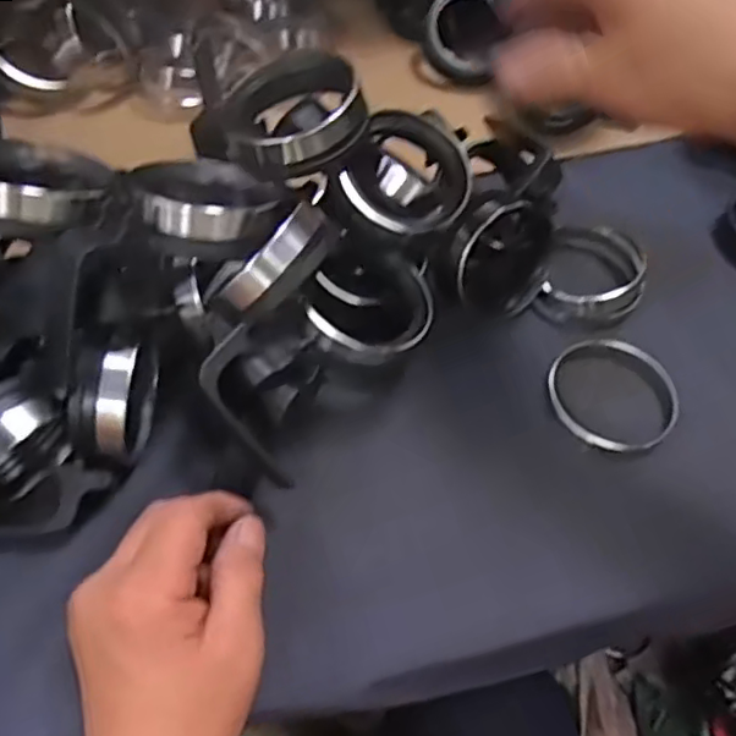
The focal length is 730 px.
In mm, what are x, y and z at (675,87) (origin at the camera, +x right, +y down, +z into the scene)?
(104, -95, 247)

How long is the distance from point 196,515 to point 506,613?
0.163 m

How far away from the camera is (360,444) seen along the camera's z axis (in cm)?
38.8

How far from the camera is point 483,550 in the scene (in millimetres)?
368

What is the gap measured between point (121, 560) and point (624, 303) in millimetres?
334

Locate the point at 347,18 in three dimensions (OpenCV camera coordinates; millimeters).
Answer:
(-18, -306, 641)

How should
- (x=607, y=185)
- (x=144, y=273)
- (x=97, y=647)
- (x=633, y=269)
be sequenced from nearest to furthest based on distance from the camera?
1. (x=97, y=647)
2. (x=144, y=273)
3. (x=633, y=269)
4. (x=607, y=185)

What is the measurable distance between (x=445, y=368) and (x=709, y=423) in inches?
5.80

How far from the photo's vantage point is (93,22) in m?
0.540

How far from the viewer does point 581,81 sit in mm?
273

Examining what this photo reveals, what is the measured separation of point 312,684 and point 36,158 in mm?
275

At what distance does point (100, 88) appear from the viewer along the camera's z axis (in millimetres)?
521

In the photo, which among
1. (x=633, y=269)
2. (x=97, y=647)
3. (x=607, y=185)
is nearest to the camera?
(x=97, y=647)

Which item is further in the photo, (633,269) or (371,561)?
(633,269)

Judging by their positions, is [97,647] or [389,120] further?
[389,120]

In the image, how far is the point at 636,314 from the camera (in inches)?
18.00

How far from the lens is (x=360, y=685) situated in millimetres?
337

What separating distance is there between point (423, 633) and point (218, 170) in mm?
246

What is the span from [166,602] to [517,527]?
0.181m

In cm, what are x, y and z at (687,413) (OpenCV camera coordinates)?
(17.7, 2.5, 40.5)

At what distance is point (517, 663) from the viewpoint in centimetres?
36.7

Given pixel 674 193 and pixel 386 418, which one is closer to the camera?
pixel 386 418

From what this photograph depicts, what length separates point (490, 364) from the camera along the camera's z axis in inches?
16.40
